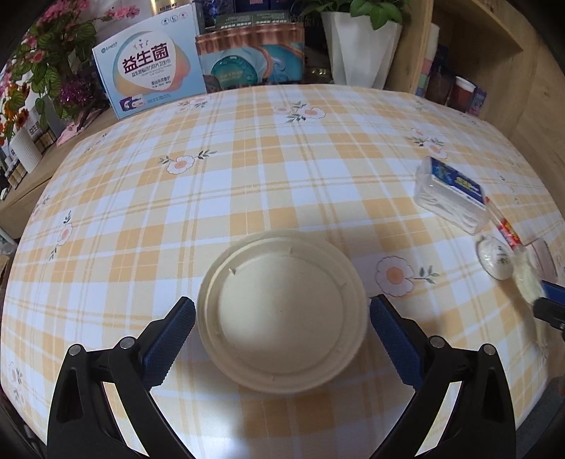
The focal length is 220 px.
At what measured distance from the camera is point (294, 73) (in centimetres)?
32.4

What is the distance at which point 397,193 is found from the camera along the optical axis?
0.562 ft

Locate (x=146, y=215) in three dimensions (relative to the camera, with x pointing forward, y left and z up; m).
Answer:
(0.164, 0.118, 0.017)

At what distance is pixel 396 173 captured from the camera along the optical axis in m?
0.19

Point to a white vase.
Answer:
(356, 45)

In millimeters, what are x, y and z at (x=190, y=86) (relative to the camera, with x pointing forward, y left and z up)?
(375, 205, 335)

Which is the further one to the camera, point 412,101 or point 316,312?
point 412,101

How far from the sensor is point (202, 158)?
0.20m

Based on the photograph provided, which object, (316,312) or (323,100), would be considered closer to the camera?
(316,312)

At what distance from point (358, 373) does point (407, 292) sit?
62 mm

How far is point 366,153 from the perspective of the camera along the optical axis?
0.20 meters

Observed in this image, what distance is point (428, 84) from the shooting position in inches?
15.10

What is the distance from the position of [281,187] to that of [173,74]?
0.43 m

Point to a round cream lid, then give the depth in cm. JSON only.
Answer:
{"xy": [282, 310], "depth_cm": 12.1}

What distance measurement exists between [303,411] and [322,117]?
0.967 feet

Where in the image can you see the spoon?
(528, 278)

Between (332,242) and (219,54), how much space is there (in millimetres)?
385

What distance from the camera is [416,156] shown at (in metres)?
0.21

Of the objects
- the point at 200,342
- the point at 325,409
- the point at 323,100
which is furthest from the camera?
the point at 323,100

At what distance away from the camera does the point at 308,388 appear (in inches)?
3.76
